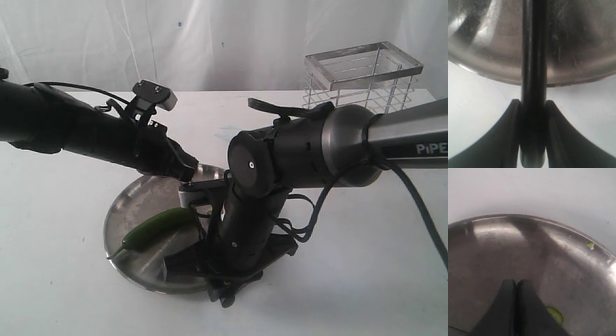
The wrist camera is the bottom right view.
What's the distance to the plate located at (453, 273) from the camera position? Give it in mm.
Approx. 214 millimetres.

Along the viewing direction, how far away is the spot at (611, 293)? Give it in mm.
Approx. 236 millimetres.

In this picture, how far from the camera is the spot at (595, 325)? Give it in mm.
Approx. 224 millimetres.

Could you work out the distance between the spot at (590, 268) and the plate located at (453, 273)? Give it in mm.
Approx. 123 millimetres.

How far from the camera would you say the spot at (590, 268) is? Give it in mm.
Approx. 241 millimetres.

